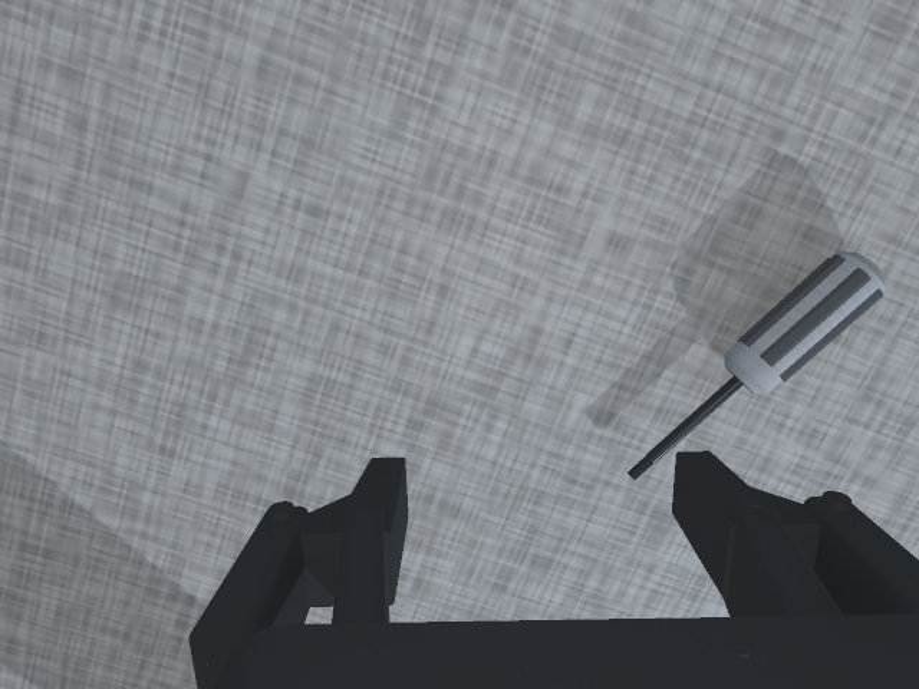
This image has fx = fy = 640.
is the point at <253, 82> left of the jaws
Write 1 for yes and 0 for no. 1
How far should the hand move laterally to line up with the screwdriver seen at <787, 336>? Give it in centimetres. 9.4 centimetres right.
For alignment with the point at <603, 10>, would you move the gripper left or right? Right.
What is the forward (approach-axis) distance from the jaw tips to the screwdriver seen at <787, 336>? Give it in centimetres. Roughly 8.3 centimetres.
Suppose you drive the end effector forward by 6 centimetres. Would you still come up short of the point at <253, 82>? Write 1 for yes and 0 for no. 1
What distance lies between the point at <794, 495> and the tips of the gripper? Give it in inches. Roughly 6.6 inches.
